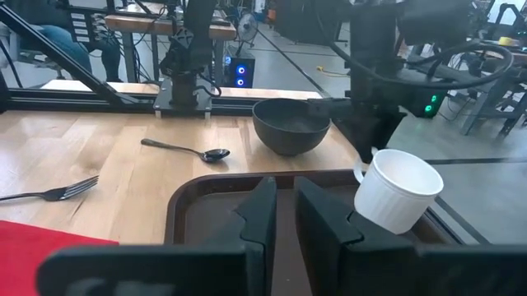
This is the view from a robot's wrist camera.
The sideways direction that takes the gripper away from the red napkin located at column 28, row 242 is right.
With respect to the fingertips, the fork located at column 58, row 194 shows up on the left side of the frame.
The answer for where the red napkin located at column 28, row 242 is vertically in the image relative to the fork located at column 58, row 194 is down.
